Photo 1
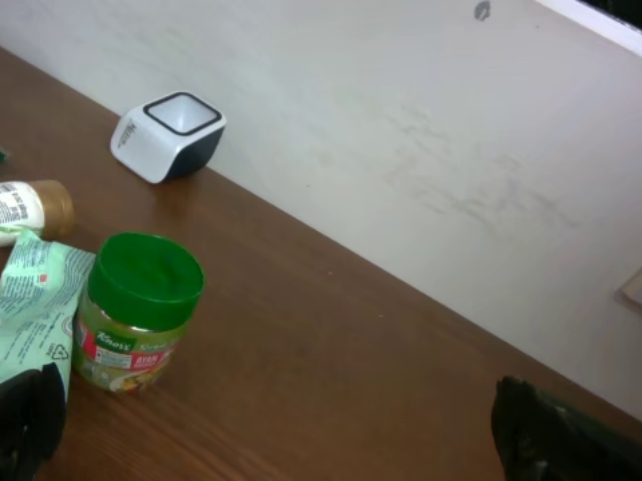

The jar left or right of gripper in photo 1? left
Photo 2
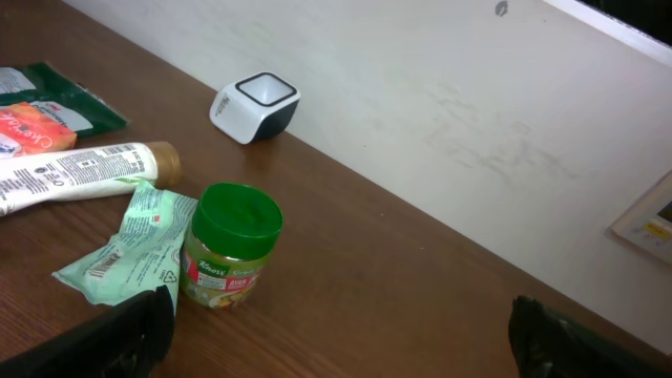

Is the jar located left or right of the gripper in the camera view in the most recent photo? left
